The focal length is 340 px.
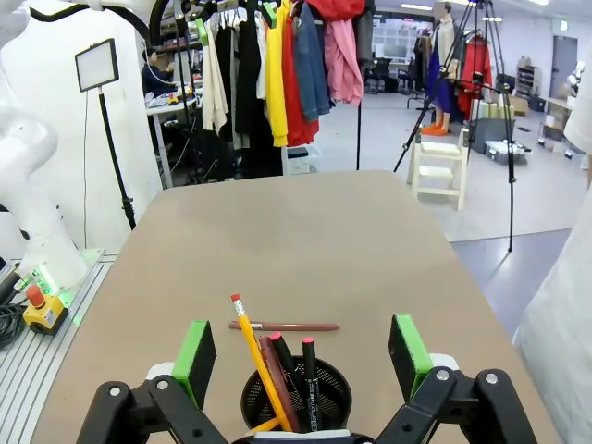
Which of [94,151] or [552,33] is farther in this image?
[552,33]

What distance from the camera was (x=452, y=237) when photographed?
2.228 metres

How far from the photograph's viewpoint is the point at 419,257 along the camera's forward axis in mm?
519

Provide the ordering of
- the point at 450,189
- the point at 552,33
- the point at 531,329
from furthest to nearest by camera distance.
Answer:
1. the point at 552,33
2. the point at 450,189
3. the point at 531,329

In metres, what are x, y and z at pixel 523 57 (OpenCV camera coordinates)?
(4.563, -3.457, 5.029)

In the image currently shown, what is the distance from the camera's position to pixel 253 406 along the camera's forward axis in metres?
0.244

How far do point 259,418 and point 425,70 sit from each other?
564.0 centimetres

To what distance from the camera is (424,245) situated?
54.6cm

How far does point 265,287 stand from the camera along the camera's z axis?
1.604ft

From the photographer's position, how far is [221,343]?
40.3cm

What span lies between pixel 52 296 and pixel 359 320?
0.650 metres

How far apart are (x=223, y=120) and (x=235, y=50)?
0.387m

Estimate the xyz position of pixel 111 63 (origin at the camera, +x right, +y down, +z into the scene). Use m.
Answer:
(-0.507, -0.457, 0.748)

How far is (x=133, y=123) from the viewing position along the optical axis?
1573 millimetres

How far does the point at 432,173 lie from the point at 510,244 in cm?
94.4

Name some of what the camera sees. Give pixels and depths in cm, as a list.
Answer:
- dark reddish pen (277, 363): 25.6 cm
- yellow pencil (256, 356): 24.5 cm
- holder (326, 397): 27.9 cm

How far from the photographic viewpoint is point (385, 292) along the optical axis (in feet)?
1.509

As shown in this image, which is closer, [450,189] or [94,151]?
[94,151]
